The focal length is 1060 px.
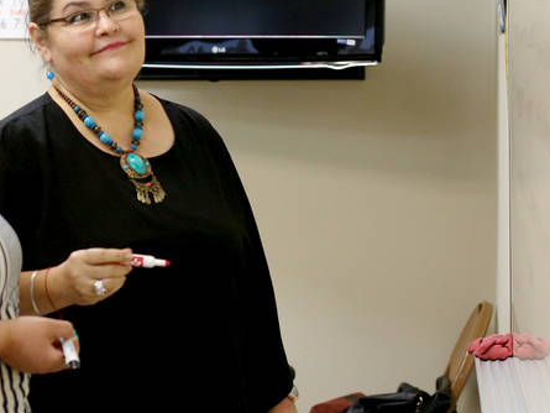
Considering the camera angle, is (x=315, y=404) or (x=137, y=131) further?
(x=315, y=404)

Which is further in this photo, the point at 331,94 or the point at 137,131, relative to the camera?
the point at 331,94

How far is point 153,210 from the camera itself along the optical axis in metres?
1.74

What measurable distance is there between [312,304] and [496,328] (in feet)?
1.76

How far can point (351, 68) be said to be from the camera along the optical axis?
3032 millimetres

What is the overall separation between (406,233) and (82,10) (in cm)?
159

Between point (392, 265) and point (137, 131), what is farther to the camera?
point (392, 265)

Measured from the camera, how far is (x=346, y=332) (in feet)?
10.5

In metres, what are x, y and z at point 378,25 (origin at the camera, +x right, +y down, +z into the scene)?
(0.27, -0.47, 2.79)

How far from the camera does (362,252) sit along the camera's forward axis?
3175 millimetres

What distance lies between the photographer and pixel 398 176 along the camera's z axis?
10.3ft

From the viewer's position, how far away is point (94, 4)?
180 cm

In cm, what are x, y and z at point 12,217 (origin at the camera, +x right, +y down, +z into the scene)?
(-42, 2, 169)

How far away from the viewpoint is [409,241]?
10.4 feet

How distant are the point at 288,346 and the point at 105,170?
1.58 meters

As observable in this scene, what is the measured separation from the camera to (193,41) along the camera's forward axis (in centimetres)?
287

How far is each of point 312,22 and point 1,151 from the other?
1.32 meters

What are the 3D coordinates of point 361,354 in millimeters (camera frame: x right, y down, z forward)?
(252, 434, 3198)

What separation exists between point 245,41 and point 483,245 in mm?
921

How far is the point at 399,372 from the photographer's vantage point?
319 centimetres

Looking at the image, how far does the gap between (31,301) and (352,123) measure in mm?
1733
